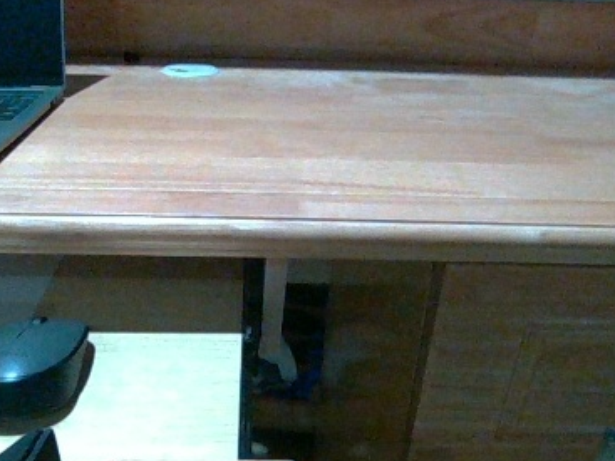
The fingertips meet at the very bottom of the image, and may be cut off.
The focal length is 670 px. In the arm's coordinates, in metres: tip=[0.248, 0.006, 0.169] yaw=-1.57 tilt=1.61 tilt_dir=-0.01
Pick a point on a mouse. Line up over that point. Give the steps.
Mouse: at (20, 371)
Where the gripper would land: below the picture
Gap right in the picture ≈ -0.132 m
Gap up in the picture ≈ 0.207 m
Picture right, in the arm's axes = (cos(yaw), sin(yaw)) = (cos(-1.57), sin(-1.57)) = (0.001, -1.000)
Picture up, in the arm's axes = (-sin(yaw), cos(yaw)) = (1.000, 0.001)
Move = gap right * picture right + gap up * picture up = -0.132 * (0.001, -1.000) + 0.207 * (1.000, 0.001) = (0.207, 0.132) m
New position = tip + move = (0.248, 0.006) + (0.207, 0.132) = (0.455, 0.138) m
Distance to move = sqrt(0.207^2 + 0.132^2) = 0.246 m
Lined up to begin with (within 0.02 m)? 0.246 >= 0.02, so no
